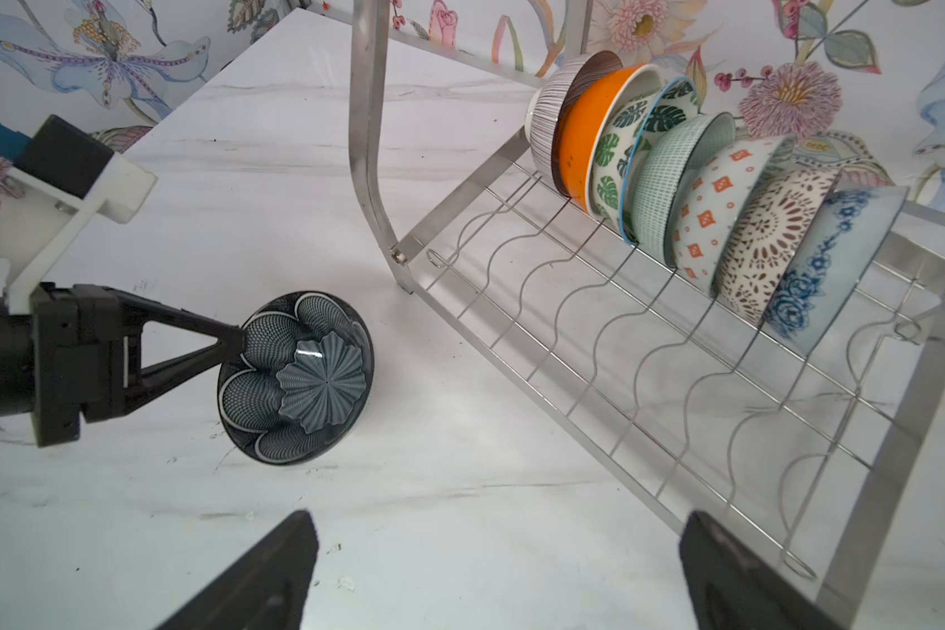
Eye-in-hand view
1. The blue floral bowl seen at column 826, row 260 or the dish rack seen at column 370, row 145: which is farther from the fingertips of the gripper?
blue floral bowl
2. Against the dark navy bowl seen at column 297, row 376, is the dish rack seen at column 370, row 145 down or up in the picture?
up
3. Which direction, right or left, would a robot push the blue floral bowl seen at column 826, row 260 to get it to the dark navy bowl seen at column 297, row 376?
left
4. In the direction the gripper is pointing, would moving 0.1 meters leave the fingertips short of the dark navy bowl seen at column 297, row 376? Return a boolean.
True
